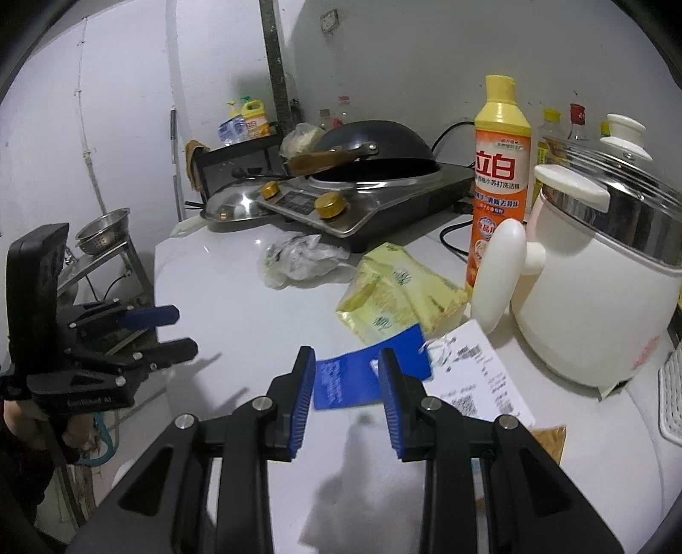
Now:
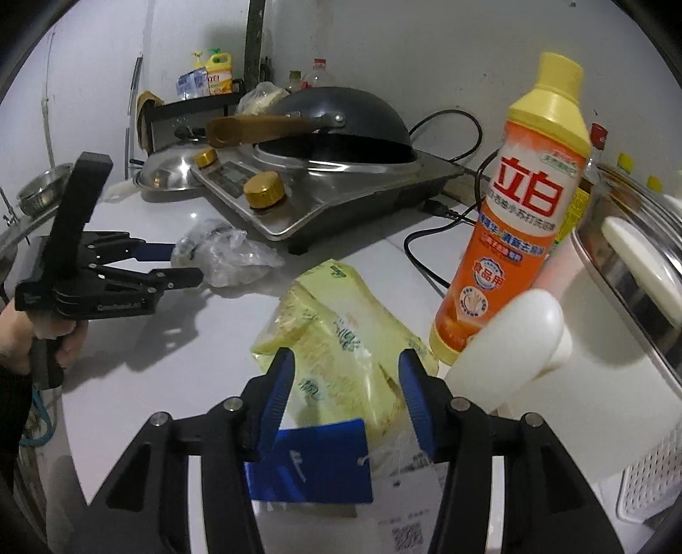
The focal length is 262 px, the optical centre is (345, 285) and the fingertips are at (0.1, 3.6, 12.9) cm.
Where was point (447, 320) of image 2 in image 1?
[472, 270]
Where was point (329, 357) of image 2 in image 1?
[393, 299]
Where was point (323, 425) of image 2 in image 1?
[391, 337]
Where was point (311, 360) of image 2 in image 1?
[381, 304]
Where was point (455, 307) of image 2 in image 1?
[474, 259]
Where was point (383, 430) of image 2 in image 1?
[433, 326]
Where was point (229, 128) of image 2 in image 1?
[304, 161]
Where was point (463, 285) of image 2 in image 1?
[475, 241]
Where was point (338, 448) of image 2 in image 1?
[402, 347]
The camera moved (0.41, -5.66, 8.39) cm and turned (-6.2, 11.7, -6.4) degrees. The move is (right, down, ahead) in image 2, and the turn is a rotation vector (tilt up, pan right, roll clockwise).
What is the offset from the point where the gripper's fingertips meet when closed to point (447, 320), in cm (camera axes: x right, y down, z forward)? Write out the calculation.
Match in image 1: (472, 270)
Lens distortion: small
Corrected for the turn = (472, 270) rotated by (6.2, -11.7, 6.4) degrees = (414, 254)
Parallax in y = 254 − 320 = -66 px
Pixels from centre = 254 − 285 = -31 px
Depth = (focal length × move down − pixels from centre × move ahead) ÷ parallax = (262 × (-5.66) − (-31) × 8.39) ÷ (-66) = (-1482.92 − (-260.09)) ÷ (-66) = -1222.83 ÷ (-66) = 18.5 cm
Right of the camera ≈ 7.7 cm
Down from the camera ≈ 2.6 cm
From the fingertips = (right, down, depth) − fingertips = (7.7, 2.6, 18.5) − (0.1, 3.6, 12.9) = (7.6, -1.0, 5.6) cm
Would the fingertips close on that exact spot? no
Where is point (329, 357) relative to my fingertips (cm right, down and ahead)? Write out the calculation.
Match in image 1: (393, 299)
Lens distortion: small
Corrected for the turn = (393, 299) rotated by (6.2, -11.7, 6.4) degrees = (339, 273)
Parallax in y = 273 − 357 = -84 px
Pixels from centre = 273 − 285 = -12 px
Depth = (focal length × move down − pixels from centre × move ahead) ÷ parallax = (262 × (-5.66) − (-12) × 8.39) ÷ (-84) = (-1482.92 − (-100.68)) ÷ (-84) = -1382.24 ÷ (-84) = 16.5 cm
Right of the camera = (x − centre x) × depth ÷ focal length = (329 − 345) × 16.5 ÷ 262 = -1.0 cm
Down from the camera = (y − centre y) × depth ÷ focal length = (357 − 285) × 16.5 ÷ 262 = 4.5 cm
From the fingertips = (right, down, depth) − fingertips = (-1.0, 4.5, 16.5) − (0.1, 3.6, 12.9) = (-1.1, 0.9, 3.6) cm
Would the fingertips close on that exact spot? no
